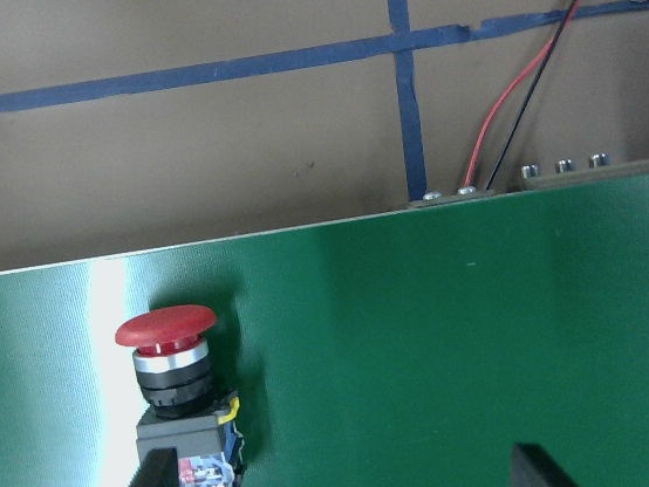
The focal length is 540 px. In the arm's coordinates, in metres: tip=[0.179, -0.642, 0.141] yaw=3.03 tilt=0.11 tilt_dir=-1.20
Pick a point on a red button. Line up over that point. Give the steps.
Red button: pixel (164, 331)
Spot straight below the gripper: (338, 396)
Offset right in the picture: about -0.066 m
Offset up in the picture: about 0.032 m
Picture right, in the arm's axes = (cos(yaw), sin(yaw)) = (cos(3.03), sin(3.03)) = (-0.994, 0.111)
Picture up, in the arm's axes = (-sin(yaw), cos(yaw)) = (-0.111, -0.994)
Move = offset right * picture right + offset up * picture up = -0.066 * (-0.994, 0.111) + 0.032 * (-0.111, -0.994) = (0.062, -0.039) m
Target = tip + move = (0.179, -0.642) + (0.062, -0.039) = (0.241, -0.681) m
Distance to move = sqrt(0.062^2 + (-0.039)^2) = 0.073 m
Lined up before the move (within 0.02 m)? 0.073 >= 0.02, so no
